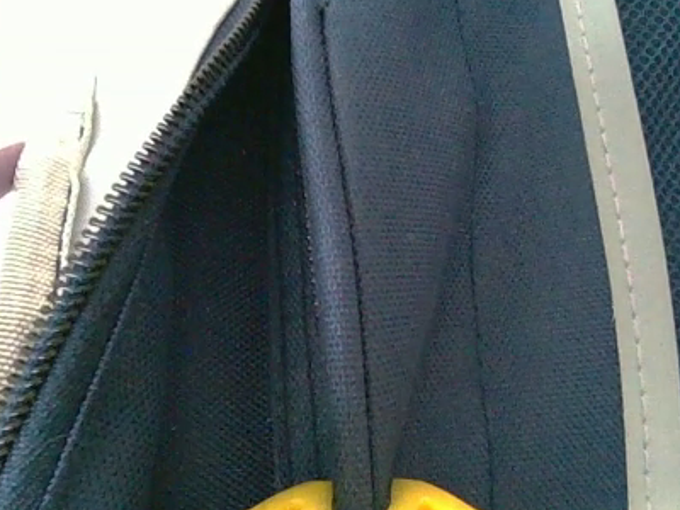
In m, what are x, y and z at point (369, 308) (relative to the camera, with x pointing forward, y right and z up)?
(0.089, 0.004, -0.007)

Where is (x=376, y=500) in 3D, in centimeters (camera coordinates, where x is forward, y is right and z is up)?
(8.1, 0.5, -3.0)

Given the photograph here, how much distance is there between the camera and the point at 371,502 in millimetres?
81

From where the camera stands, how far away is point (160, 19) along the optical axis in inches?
23.88

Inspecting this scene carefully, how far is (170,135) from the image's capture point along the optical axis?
92 millimetres

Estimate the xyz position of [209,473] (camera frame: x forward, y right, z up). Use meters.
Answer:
(0.107, -0.021, -0.035)

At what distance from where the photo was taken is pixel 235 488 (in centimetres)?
10.8

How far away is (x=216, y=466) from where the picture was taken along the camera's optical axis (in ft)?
0.352

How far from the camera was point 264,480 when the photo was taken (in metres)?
0.109

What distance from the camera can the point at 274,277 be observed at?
0.115m

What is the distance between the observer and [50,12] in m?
0.709

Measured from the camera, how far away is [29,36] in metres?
0.739
